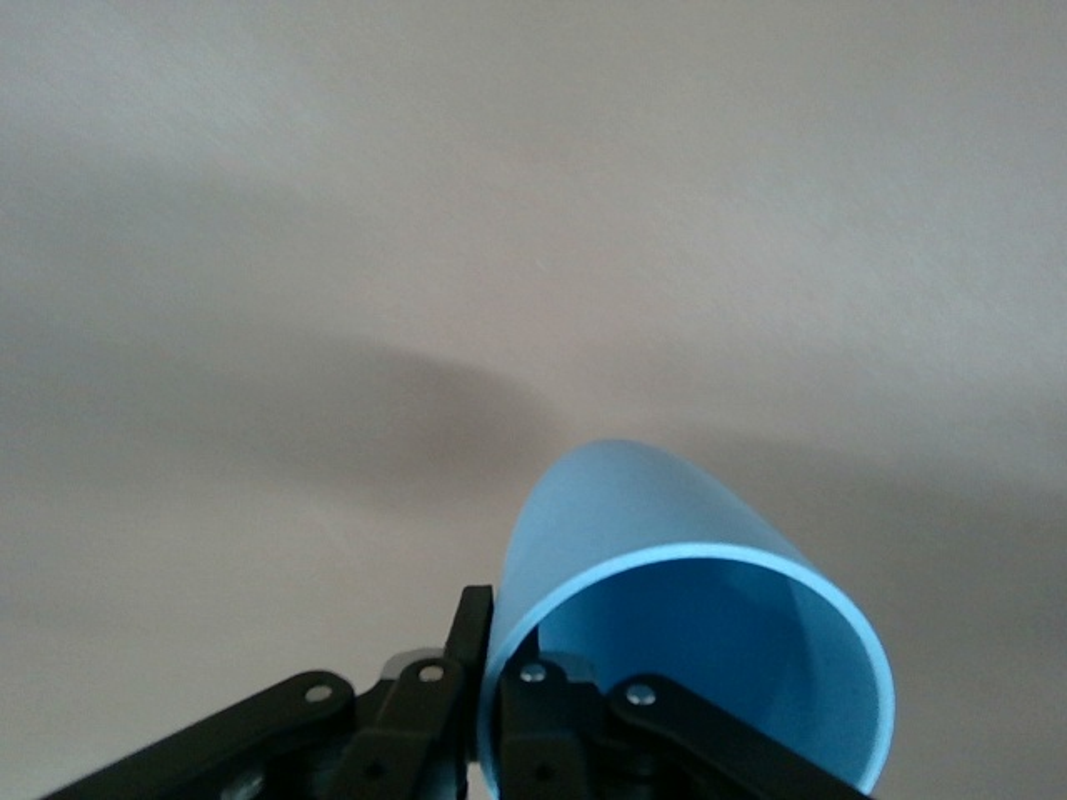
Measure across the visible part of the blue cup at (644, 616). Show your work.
Real size ~ 6.6 cm
Edge pixels: (494, 619), (861, 614)
Size in pixels = sqrt((861 - 494)**2 + (619 - 614)**2) = 367 px
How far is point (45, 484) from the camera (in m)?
0.31
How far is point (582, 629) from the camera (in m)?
0.20
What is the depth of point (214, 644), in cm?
32.9
